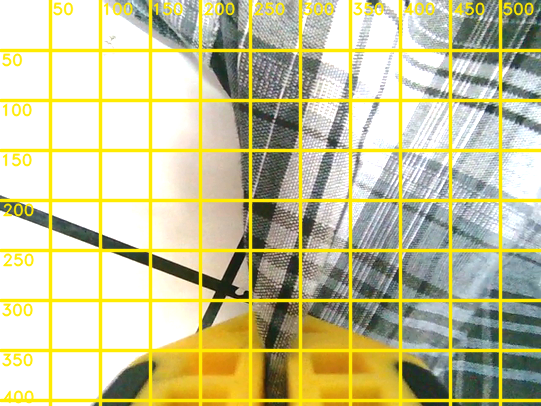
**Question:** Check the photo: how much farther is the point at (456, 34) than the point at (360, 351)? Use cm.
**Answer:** 3.1

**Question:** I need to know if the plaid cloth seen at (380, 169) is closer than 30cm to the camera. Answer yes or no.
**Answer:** yes

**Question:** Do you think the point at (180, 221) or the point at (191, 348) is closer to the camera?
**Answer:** point at (191, 348)

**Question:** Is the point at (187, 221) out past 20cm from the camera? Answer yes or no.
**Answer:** no

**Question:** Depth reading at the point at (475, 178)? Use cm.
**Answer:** 10.3

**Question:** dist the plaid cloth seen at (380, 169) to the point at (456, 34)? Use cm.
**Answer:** 4.6

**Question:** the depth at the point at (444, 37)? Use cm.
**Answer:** 10.0

